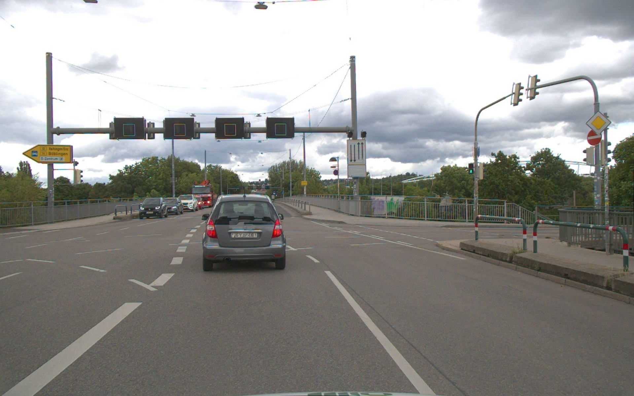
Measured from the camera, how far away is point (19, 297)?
8.52 m

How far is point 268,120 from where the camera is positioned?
3461 centimetres

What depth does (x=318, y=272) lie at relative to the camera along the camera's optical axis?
11.0 m

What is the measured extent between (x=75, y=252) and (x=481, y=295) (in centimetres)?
1225

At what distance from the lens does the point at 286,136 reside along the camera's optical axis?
3486 centimetres

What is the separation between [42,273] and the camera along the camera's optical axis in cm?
1133

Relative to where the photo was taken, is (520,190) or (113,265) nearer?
(113,265)

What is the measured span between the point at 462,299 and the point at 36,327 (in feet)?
19.1

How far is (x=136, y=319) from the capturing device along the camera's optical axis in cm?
678

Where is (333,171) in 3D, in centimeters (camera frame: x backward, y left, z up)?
(-4040, -83, 171)

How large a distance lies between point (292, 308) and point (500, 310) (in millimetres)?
2856

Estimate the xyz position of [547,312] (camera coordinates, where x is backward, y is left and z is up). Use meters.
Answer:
(-7.14, -3.02, -1.50)

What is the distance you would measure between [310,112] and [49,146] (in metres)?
16.7

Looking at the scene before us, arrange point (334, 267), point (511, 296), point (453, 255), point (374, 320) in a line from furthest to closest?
1. point (453, 255)
2. point (334, 267)
3. point (511, 296)
4. point (374, 320)

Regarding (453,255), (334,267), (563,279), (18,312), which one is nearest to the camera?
(18,312)

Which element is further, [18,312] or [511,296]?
[511,296]

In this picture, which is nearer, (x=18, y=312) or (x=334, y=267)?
(x=18, y=312)

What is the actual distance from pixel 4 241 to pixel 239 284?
17.2m

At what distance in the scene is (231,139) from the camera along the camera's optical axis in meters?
35.4

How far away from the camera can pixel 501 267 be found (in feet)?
38.7

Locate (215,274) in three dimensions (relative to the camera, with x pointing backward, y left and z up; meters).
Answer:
(-10.67, 2.15, -1.52)

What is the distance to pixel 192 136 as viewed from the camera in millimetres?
34139

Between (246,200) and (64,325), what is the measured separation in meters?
4.69
